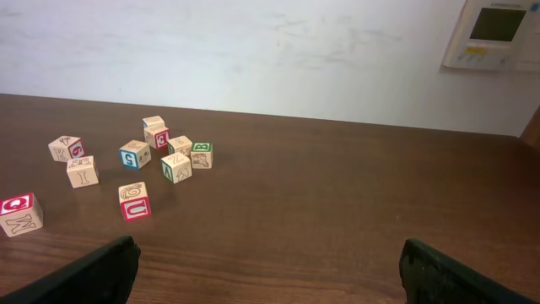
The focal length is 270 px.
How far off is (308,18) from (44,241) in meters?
0.531

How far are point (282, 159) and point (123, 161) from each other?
251 millimetres

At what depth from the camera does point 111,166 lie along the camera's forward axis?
1.370ft

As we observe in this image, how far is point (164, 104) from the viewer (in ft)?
2.065

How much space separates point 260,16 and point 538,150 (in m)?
0.644

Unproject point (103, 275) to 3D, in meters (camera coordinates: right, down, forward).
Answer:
(-0.046, 0.035, 0.076)

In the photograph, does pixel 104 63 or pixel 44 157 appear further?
pixel 104 63

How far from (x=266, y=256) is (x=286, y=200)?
0.098 metres

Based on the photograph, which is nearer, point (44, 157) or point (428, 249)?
point (428, 249)

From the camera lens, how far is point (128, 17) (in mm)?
540

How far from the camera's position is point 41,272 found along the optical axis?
264mm

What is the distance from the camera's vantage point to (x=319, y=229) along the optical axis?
33.8 centimetres

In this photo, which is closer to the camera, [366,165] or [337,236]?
[337,236]

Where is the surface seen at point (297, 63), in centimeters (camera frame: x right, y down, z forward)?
(6.2, -18.2, 57.0)

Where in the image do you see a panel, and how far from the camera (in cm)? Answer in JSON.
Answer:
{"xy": [494, 35], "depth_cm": 51.3}

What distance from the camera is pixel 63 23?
1.803ft

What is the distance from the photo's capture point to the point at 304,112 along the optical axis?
62.5 centimetres

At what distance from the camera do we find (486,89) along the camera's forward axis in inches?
22.67
